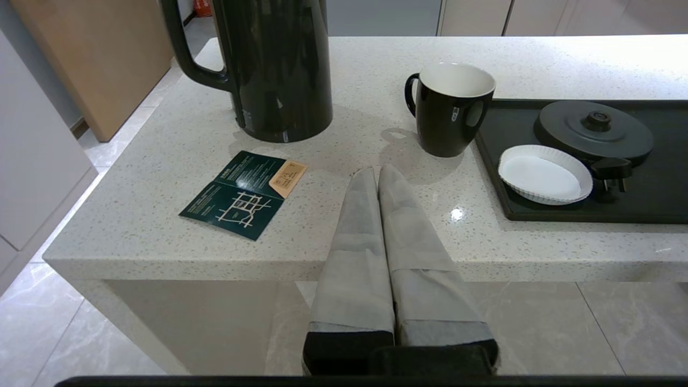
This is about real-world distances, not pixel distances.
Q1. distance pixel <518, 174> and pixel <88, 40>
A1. 218.5 centimetres

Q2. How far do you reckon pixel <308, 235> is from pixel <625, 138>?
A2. 44.0 centimetres

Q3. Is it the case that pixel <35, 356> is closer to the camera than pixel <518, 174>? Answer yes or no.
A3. no

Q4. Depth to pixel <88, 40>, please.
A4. 177.8 centimetres

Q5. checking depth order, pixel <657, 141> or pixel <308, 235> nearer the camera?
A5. pixel <308, 235>

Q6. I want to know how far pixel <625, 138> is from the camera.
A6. 45.7 centimetres

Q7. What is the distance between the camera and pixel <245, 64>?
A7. 42.0 centimetres

